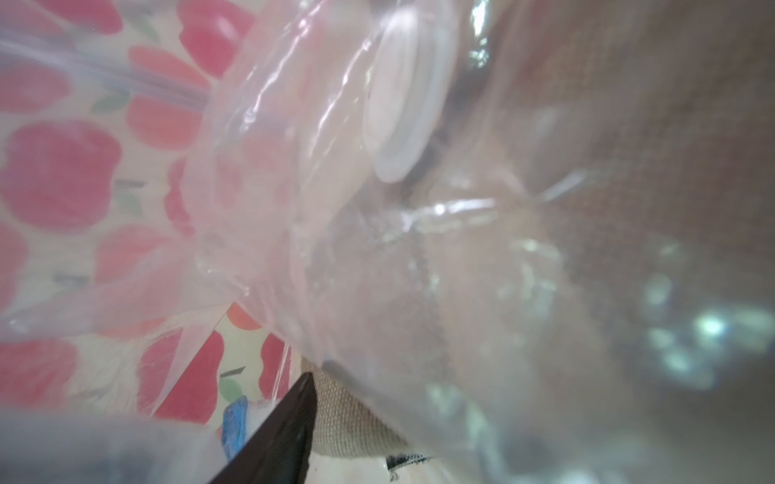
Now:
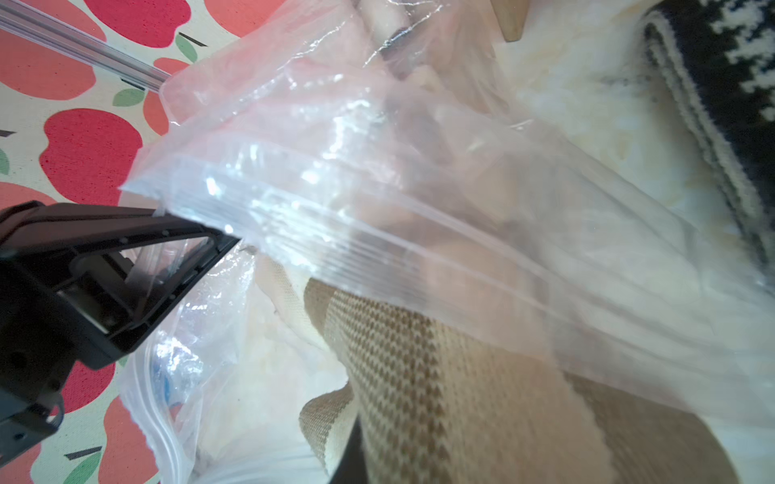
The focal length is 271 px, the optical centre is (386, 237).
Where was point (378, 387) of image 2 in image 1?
moved
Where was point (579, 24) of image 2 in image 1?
out of view
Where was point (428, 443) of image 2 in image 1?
moved
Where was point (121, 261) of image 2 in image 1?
moved
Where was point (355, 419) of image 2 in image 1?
moved
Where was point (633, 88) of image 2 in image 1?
out of view
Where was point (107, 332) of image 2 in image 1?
moved
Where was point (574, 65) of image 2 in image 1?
out of view
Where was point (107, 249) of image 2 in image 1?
moved
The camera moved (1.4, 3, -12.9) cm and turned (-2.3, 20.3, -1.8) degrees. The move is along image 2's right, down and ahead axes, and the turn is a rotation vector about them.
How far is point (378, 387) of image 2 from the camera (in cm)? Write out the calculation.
In image 1: it moved, so can't triangulate
Estimated depth ≈ 5.7 cm
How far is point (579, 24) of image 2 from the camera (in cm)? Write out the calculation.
In image 1: out of view, so can't triangulate
Estimated depth ≈ 22.7 cm
